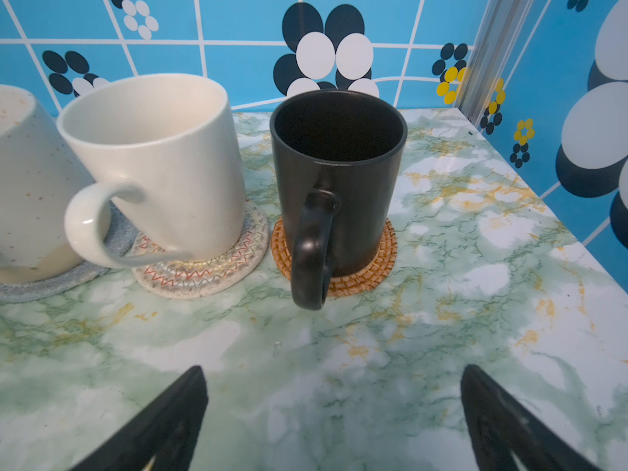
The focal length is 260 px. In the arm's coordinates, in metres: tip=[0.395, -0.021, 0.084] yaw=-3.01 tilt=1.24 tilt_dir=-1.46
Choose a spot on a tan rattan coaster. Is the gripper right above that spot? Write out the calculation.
Tan rattan coaster: at (347, 285)
Going straight down, the gripper lands at: (320, 425)
Error right in the image ≈ 0.018 m
Error up in the image ≈ 0.081 m
Image right, in the arm's axes = (cos(yaw), sin(yaw)) = (cos(-3.01), sin(-3.01)) = (-0.991, -0.131)
Image up, in the arm's axes = (-sin(yaw), cos(yaw)) = (0.131, -0.991)
Move = error right × image right + error up × image up = 0.018 × (-0.991, -0.131) + 0.081 × (0.131, -0.991) = (-0.007, -0.083) m
Target = tip + move = (0.395, -0.021) + (-0.007, -0.083) = (0.388, -0.104) m
Length of the move = √((-0.007)² + (-0.083)²) = 0.083 m
Lined up (within 0.02 m)? 0.083 ≥ 0.02, so no
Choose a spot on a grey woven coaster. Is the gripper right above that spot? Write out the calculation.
Grey woven coaster: at (122, 231)
Going straight down, the gripper lands at: (320, 425)
Error right in the image ≈ -0.171 m
Error up in the image ≈ 0.120 m
Image right, in the arm's axes = (cos(yaw), sin(yaw)) = (cos(-3.01), sin(-3.01)) = (-0.991, -0.131)
Image up, in the arm's axes = (-sin(yaw), cos(yaw)) = (0.131, -0.991)
Move = error right × image right + error up × image up = -0.171 × (-0.991, -0.131) + 0.120 × (0.131, -0.991) = (0.185, -0.097) m
Target = tip + move = (0.395, -0.021) + (0.185, -0.097) = (0.580, -0.118) m
Length of the move = √(0.185² + (-0.097)²) = 0.209 m
Lined up (within 0.02 m)? 0.209 ≥ 0.02, so no
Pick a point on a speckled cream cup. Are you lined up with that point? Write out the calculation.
Speckled cream cup: at (15, 183)
Going straight down, the gripper lands at: (320, 425)
Error right in the image ≈ -0.173 m
Error up in the image ≈ 0.085 m
Image right, in the arm's axes = (cos(yaw), sin(yaw)) = (cos(-3.01), sin(-3.01)) = (-0.991, -0.131)
Image up, in the arm's axes = (-sin(yaw), cos(yaw)) = (0.131, -0.991)
Move = error right × image right + error up × image up = -0.173 × (-0.991, -0.131) + 0.085 × (0.131, -0.991) = (0.183, -0.062) m
Target = tip + move = (0.395, -0.021) + (0.183, -0.062) = (0.578, -0.083) m
Length of the move = √(0.183² + (-0.062)²) = 0.193 m
Lined up (within 0.02 m)? 0.193 ≥ 0.02, so no
